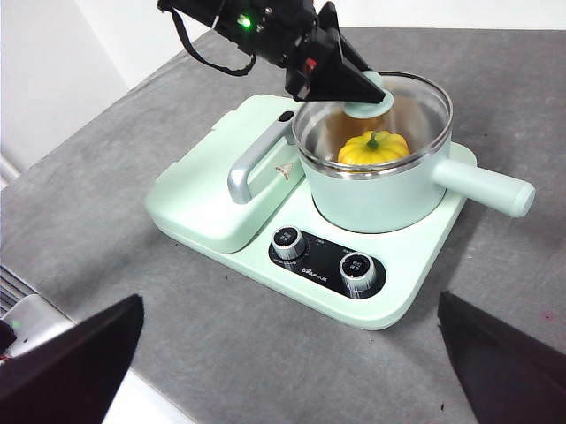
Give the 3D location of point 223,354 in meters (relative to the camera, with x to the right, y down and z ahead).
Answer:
(-0.073, 0.157, 0.435)

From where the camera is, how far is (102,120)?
0.893 m

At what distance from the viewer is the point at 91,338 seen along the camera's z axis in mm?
96

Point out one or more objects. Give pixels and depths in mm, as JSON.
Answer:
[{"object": "pumpkin", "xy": [372, 147], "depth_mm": 434}, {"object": "grey worktop", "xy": [222, 354], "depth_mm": 435}]

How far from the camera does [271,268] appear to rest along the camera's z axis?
425mm

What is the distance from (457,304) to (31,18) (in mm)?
1559

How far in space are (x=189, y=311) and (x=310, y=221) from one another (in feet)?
0.606

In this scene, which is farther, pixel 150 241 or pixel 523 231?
pixel 150 241

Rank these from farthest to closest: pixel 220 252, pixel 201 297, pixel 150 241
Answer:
pixel 150 241, pixel 201 297, pixel 220 252

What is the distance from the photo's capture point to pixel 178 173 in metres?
0.530

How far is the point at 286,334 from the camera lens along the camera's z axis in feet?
1.416

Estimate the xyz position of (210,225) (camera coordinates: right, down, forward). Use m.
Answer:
(-0.090, 0.017, 0.447)

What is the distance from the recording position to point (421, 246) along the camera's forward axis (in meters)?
0.395

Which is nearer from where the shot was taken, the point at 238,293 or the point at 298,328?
the point at 298,328

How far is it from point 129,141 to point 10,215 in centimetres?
25.0

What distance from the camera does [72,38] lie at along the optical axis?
136.1cm

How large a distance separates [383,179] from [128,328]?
0.292 metres

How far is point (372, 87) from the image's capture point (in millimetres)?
367
